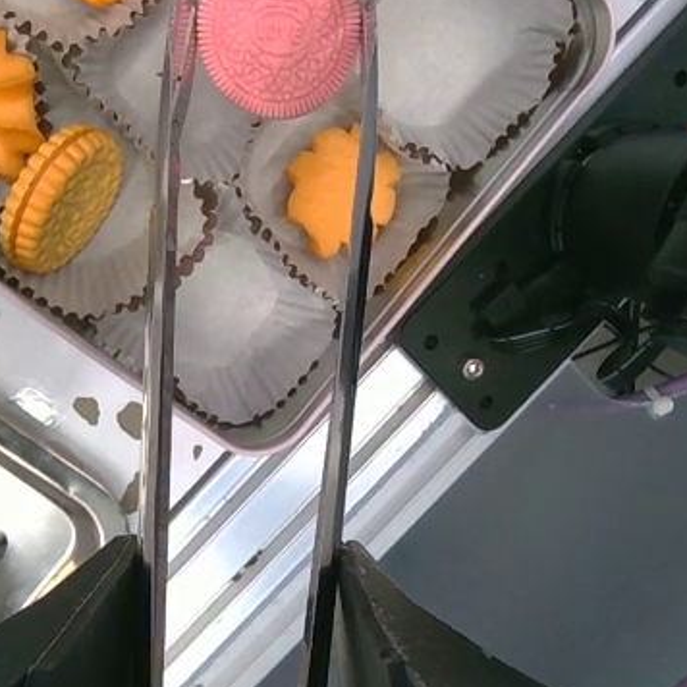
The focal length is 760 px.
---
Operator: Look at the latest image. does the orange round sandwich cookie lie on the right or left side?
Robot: left
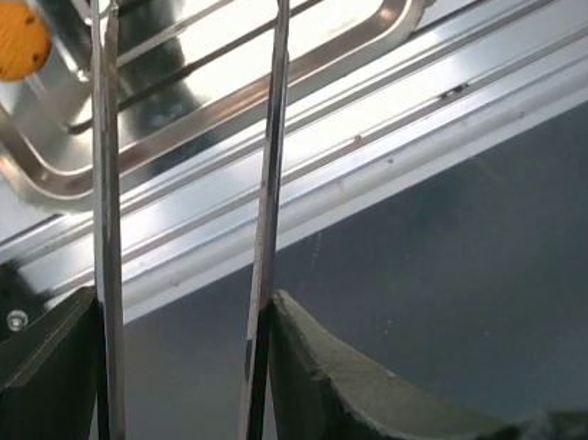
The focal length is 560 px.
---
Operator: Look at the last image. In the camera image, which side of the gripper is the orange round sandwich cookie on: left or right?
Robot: left
